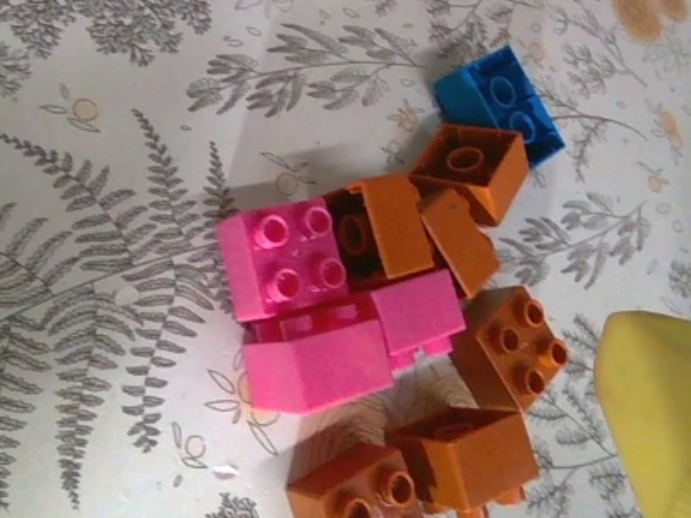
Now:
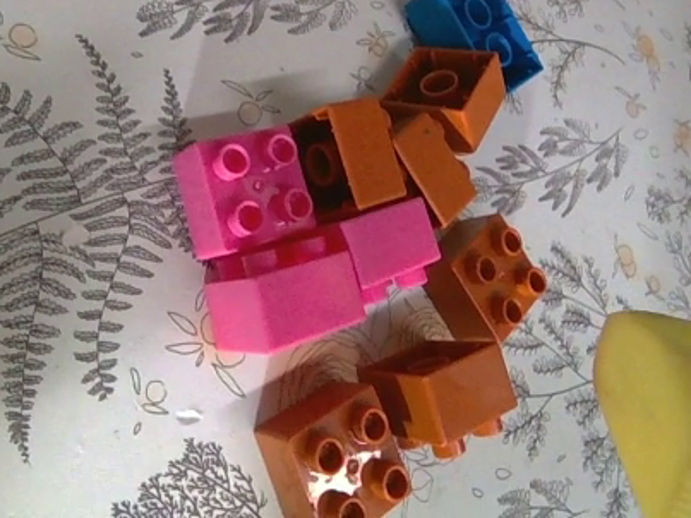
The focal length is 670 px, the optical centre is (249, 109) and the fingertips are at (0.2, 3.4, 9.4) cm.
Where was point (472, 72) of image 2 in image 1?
[496, 150]
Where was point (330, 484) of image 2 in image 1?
out of view
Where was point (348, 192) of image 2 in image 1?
[379, 263]
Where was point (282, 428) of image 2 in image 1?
[313, 487]
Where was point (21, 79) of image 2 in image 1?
[82, 150]
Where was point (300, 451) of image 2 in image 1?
[330, 510]
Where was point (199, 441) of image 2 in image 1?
[234, 496]
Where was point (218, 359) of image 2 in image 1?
[254, 417]
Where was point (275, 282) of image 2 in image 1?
[309, 345]
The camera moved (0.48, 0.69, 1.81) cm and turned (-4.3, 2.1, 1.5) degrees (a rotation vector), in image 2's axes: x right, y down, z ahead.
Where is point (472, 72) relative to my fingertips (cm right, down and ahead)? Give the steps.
Match in image 1: (496, 150)
Lens distortion: small
Without the rotation = (496, 150) rotated by (4.3, -2.1, -1.5) degrees = (468, 93)
Disparity in y = 93 - 72 = 21 px
Pixels from centre = 93 - 109 = -16 px
Depth = (focal length * move down - pixels from centre * move ahead) / disparity = (670 * 0.69 - (-16) * 1.81) / 21 = (462.3 - (-28.96)) / 21 = 491.26 / 21 = 23.4 cm
Right of the camera = (x - centre x) * depth / focal length = (472 - 249) * 23.4 / 670 = 7.8 cm
Down from the camera = (y - centre y) * depth / focal length = (72 - 109) * 23.4 / 670 = -1.3 cm
From the fingertips = (right, down, depth) - fingertips = (7.8, -1.3, 23.4) - (0.2, 3.4, 9.4) = (7.6, -4.7, 14.0) cm
Would closing now pinch that exact spot? no
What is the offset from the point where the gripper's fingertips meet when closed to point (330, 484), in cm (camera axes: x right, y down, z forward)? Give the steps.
Match in image 1: out of view, so can't triangulate
Estimated depth ≈ 17.4 cm
Right of the camera = (x - centre x) * depth / focal length = (330 - 249) * 17.4 / 670 = 2.1 cm
Down from the camera = (y - centre y) * depth / focal length = (484 - 109) * 17.4 / 670 = 9.7 cm
From the fingertips = (right, down, depth) - fingertips = (2.1, 9.7, 17.4) - (0.2, 3.4, 9.4) = (1.9, 6.3, 8.0) cm
Would closing now pinch that exact spot? no
